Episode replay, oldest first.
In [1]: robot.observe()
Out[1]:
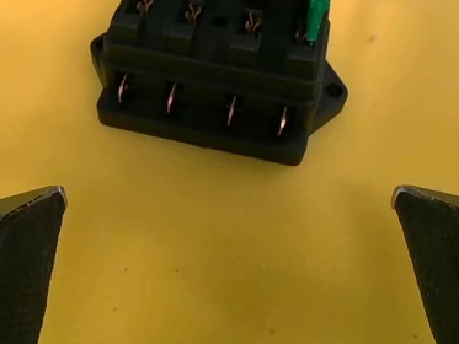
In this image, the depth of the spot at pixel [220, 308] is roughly 129 mm.
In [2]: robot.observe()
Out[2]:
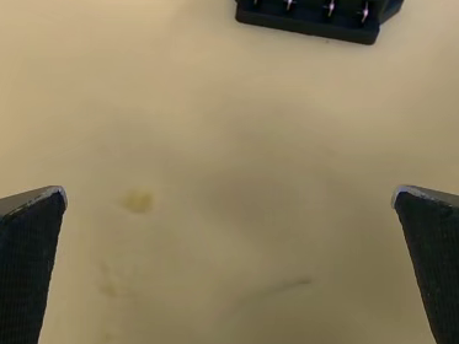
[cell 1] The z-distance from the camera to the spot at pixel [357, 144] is 161 mm.
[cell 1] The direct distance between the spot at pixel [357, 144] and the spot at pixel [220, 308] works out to 70 mm.
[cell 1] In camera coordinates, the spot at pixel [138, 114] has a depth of 146 mm.
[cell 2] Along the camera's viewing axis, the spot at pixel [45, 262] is 90 mm out.
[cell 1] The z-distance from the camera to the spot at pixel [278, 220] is 145 mm.
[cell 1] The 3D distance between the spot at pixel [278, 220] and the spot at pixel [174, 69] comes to 54 mm.
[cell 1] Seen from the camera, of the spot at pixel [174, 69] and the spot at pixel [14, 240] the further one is the spot at pixel [174, 69].
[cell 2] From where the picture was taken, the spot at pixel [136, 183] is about 172 mm away.
